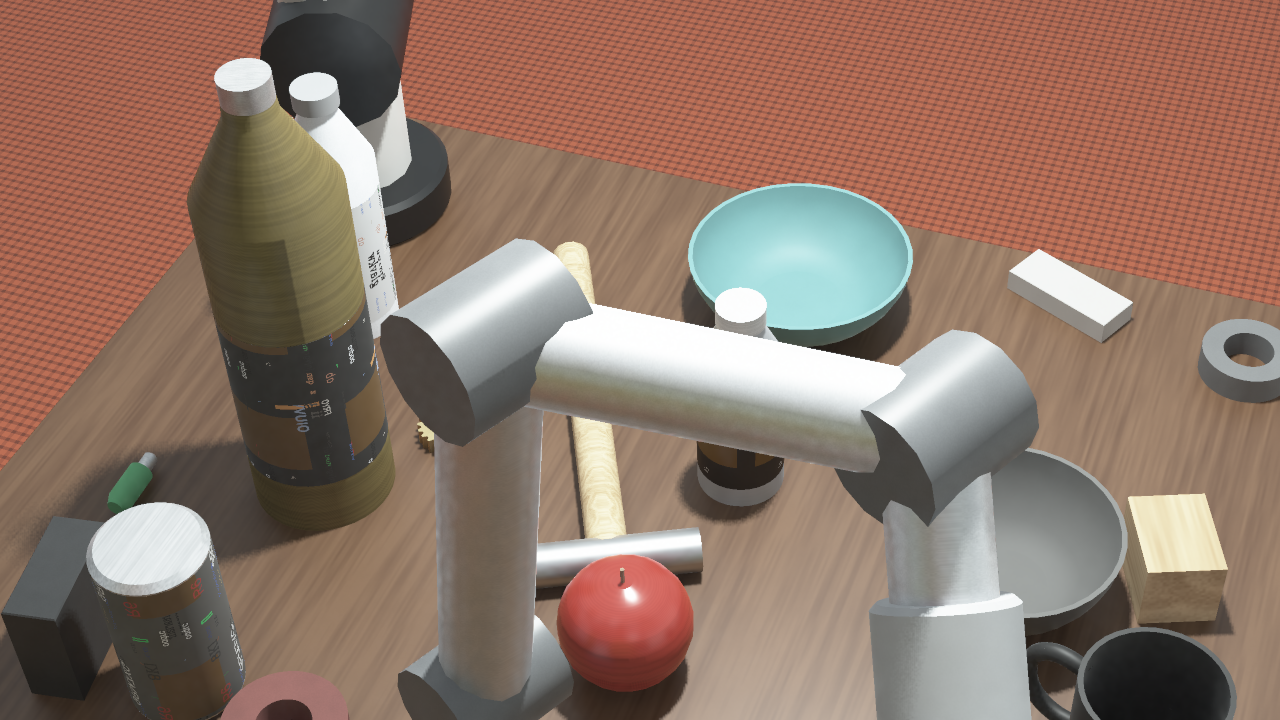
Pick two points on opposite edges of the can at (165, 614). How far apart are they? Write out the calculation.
Actual span ≈ 6.4 cm
Edge pixels: (110, 633), (226, 594)
Span in the image = √((226 - 110)² + (633 - 594)²) = 122 px
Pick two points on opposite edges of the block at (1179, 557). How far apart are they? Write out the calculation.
Actual span ≈ 5.8 cm
Edge pixels: (1124, 560), (1223, 556)
Span in the image = √((1223 - 1124)² + (560 - 556)²) = 99 px
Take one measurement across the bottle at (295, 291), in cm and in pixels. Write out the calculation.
Actual span ≈ 8.6 cm
Edge pixels: (212, 310), (362, 276)
Span in the image = √((362 - 212)² + (310 - 276)²) = 154 px
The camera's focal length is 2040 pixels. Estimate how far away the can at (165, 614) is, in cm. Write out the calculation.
Distance = focal length × actual span / span in the image = 2040 × 6.4 / 122 = 107.0 cm
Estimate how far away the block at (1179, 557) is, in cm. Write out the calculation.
Distance = focal length × actual span / span in the image = 2040 × 5.8 / 99 = 119.5 cm
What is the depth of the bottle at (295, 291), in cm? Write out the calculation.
Distance = focal length × actual span / span in the image = 2040 × 8.6 / 154 = 113.9 cm
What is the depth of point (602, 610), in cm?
111.6
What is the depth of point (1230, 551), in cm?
121.9
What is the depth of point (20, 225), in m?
2.721
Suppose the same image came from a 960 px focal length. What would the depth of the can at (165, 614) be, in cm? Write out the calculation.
Distance = focal length × actual span / span in the image = 960 × 6.4 / 122 = 50.4 cm
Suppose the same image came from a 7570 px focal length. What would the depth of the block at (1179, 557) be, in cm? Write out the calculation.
Distance = focal length × actual span / span in the image = 7570 × 5.8 / 99 = 443.5 cm
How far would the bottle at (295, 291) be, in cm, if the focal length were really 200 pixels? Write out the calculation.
Distance = focal length × actual span / span in the image = 200 × 8.6 / 154 = 11.2 cm
